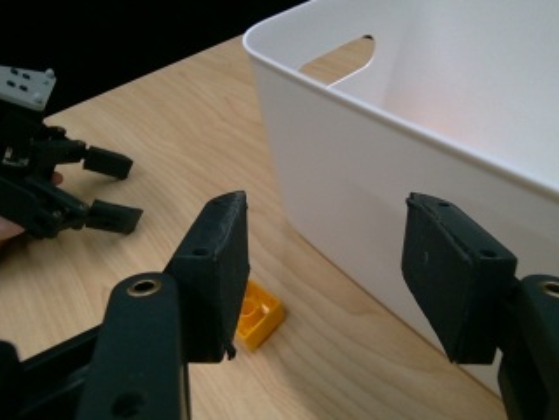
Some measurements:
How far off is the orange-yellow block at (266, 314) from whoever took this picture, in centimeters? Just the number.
24.1

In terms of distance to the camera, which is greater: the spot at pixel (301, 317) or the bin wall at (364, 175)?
spot at pixel (301, 317)

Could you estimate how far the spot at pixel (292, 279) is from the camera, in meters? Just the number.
0.272

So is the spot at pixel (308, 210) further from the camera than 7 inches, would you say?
Yes.

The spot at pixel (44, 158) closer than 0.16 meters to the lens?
No.

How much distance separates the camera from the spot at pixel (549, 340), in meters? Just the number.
0.056

